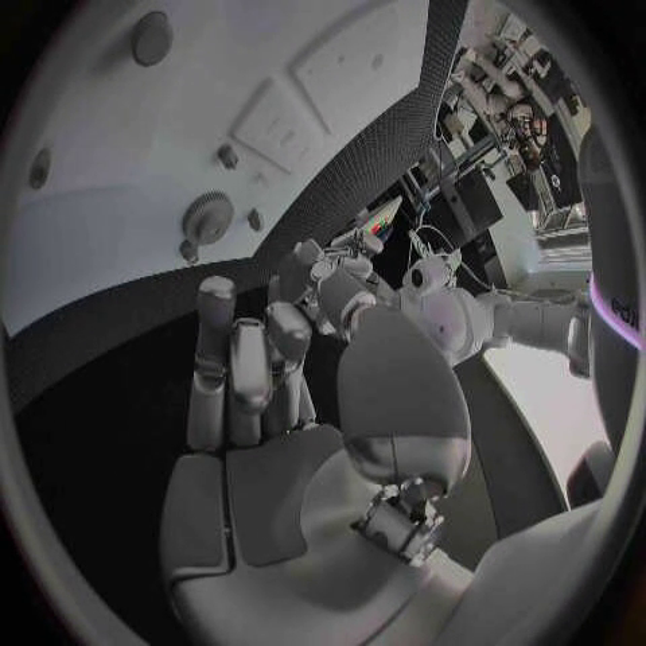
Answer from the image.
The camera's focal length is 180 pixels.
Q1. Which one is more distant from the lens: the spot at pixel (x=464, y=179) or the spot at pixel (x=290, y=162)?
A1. The spot at pixel (x=464, y=179) is the farther one.

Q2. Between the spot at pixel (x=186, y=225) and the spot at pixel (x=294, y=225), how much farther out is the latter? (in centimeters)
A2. Roughly 22.2 cm farther from the camera.

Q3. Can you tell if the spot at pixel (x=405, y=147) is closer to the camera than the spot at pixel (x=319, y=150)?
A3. Nope.

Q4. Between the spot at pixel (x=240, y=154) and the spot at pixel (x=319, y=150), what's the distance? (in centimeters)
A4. It's about 11.4 cm.

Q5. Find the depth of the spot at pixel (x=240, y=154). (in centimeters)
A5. Close to 13.6 cm.

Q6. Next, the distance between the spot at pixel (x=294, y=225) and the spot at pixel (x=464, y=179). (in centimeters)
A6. About 117.0 cm apart.

